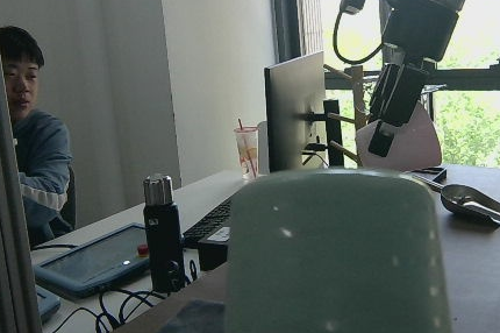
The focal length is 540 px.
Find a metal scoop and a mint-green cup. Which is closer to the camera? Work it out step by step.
Metal scoop: pixel (462, 199), depth ≈ 119.4 cm
Mint-green cup: pixel (337, 296), depth ≈ 11.8 cm
Compare the depths: 11.8 < 119.4
Closer to the camera: mint-green cup
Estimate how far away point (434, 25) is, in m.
0.57
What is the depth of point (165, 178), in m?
1.12
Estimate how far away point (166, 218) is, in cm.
110.7
